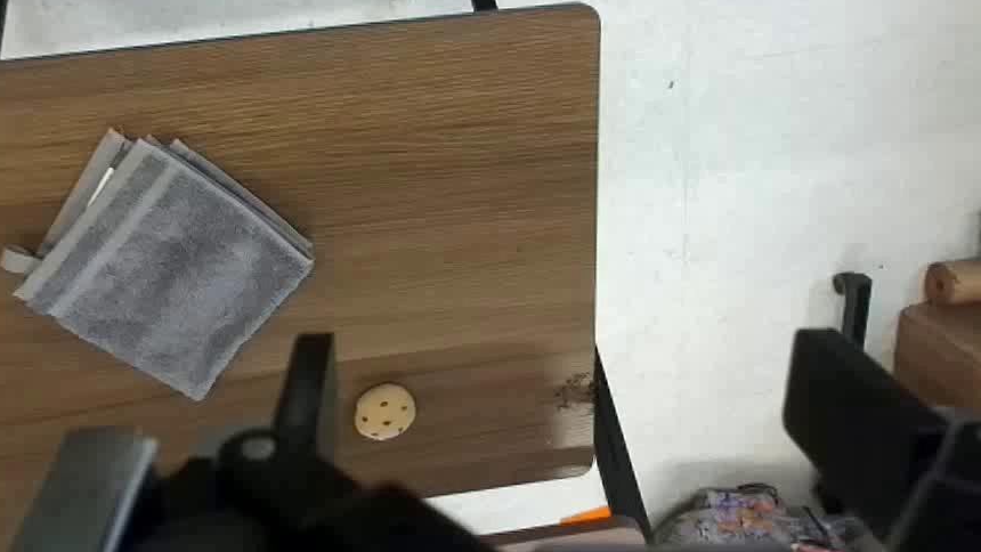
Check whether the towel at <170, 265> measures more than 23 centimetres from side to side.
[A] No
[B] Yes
A
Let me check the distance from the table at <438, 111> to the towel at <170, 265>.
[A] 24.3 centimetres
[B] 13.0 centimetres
A
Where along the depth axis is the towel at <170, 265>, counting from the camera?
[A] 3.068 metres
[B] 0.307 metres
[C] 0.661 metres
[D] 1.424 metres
C
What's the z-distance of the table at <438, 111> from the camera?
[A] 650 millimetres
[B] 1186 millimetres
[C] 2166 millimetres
A
